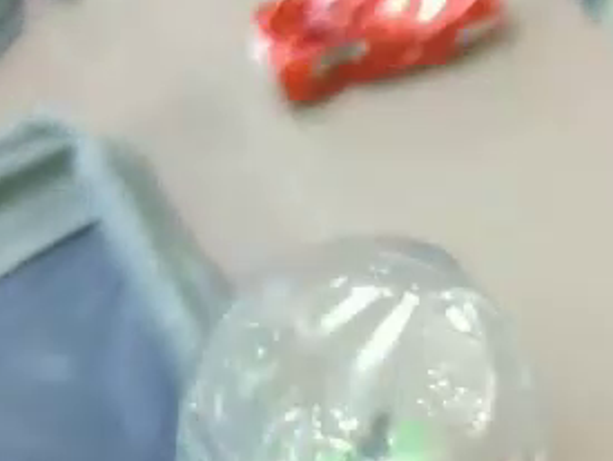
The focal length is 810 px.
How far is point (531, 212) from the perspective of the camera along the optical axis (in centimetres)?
39.8

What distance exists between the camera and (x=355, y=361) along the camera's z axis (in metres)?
0.102

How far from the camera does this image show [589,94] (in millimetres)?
405

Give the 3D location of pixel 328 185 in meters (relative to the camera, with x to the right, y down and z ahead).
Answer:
(0.011, -0.023, 0.415)

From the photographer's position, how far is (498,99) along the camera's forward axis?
41.1 centimetres

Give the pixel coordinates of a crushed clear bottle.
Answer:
(359,401)

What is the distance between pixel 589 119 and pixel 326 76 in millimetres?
137

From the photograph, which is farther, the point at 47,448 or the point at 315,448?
the point at 47,448

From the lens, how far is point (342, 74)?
1.327 ft

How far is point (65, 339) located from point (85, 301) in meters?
0.023

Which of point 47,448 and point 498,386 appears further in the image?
point 47,448

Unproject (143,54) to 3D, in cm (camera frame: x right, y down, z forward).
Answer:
(-9.1, -9.9, 44.4)

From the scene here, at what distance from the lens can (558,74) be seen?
0.409 metres

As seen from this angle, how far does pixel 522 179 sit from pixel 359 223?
0.085 meters

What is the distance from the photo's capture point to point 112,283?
0.414m

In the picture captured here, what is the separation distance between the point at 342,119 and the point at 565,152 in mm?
116

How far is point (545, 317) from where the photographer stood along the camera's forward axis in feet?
1.273
